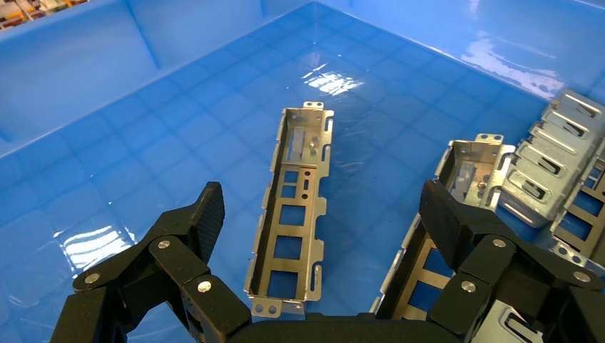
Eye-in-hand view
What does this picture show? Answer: A black two-fingered gripper is held over a blue plastic bin containing several shiny metal brackets with cut-out openings, one lying apart from the others grouped on the right.
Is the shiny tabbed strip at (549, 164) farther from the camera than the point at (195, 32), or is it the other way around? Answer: The point at (195, 32).
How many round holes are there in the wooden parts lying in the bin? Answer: The parts in the bin are not wooden; they look like shiny metal brackets.
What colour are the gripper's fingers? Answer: Black.
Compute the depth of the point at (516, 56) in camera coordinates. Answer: About 237 millimetres.
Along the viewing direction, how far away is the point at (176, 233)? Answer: About 112 millimetres.
